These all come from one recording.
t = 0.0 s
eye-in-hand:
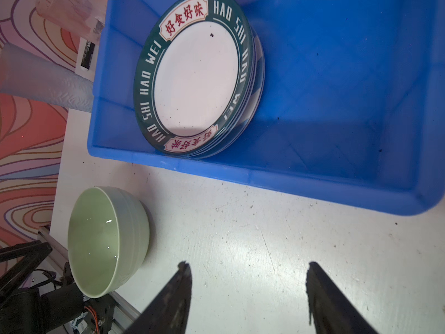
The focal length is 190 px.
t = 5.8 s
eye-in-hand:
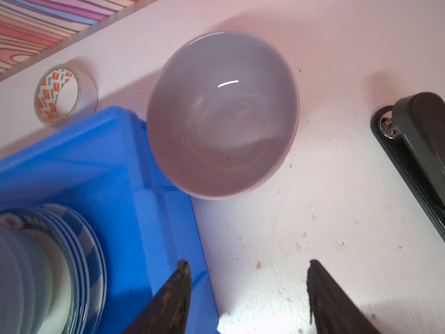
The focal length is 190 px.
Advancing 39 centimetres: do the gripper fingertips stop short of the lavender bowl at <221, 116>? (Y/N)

N

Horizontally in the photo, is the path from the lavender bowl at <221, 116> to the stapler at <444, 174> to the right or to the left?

right

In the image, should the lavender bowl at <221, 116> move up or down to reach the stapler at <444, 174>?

down

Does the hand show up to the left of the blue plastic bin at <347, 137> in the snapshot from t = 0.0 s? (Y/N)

Y

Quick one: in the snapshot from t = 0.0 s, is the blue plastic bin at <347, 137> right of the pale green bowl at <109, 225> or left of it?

right

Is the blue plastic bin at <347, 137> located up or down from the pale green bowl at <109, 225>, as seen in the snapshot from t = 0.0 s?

up

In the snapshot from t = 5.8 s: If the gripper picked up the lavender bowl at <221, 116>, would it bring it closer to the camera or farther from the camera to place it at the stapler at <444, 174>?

closer

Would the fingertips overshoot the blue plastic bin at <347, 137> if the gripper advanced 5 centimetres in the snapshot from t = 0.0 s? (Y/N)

N

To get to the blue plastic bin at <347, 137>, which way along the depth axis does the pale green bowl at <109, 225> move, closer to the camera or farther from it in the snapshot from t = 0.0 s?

closer

